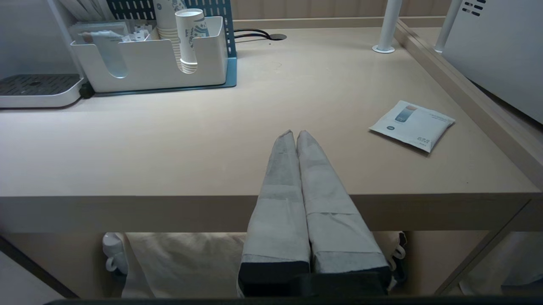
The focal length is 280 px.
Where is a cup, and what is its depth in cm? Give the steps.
Position in the image: (191, 24)
Opposite edges: (179, 38), (208, 33)
Size in the image = √((208 - 179)² + (38 - 33)²) = 29 px
Physical size ≈ 5.6 cm
Depth = focal length · physical size / size in the image = 280 · 5.6 / 29 = 54.1 cm
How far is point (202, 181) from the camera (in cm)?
38.2
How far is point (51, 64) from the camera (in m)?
0.58
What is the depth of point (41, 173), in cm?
40.7
